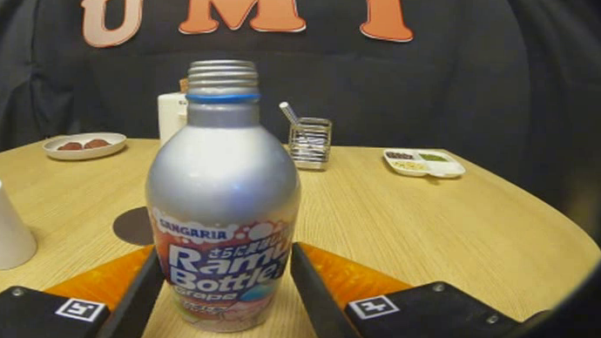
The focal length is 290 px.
What is the direct line distance between the dark round coaster seen at [131, 226] and the silver aluminium bottle seen at [222, 192] (cm)? Digits only.
21.2

Farther one, the round wooden table seen at [438, 236] or the silver aluminium bottle seen at [222, 192]?
round wooden table

Depth order question: does point [161, 83] come after the dark round coaster seen at [131, 226] going away from the camera?
yes

Depth order question: does point [285, 23] come after point [52, 203] going away from the camera?
yes

How far from the camera would you say point [32, 252] is (cm)? Digits only.
15.6

How far does point [118, 291] lie from the point of view of this shot (cm)? Digits only.
8.5

Estimate depth: point [78, 160]. In cm, please. Digits only.
40.8

camera to point [122, 303] distance pls
In cm, please. Digits only.
7.7

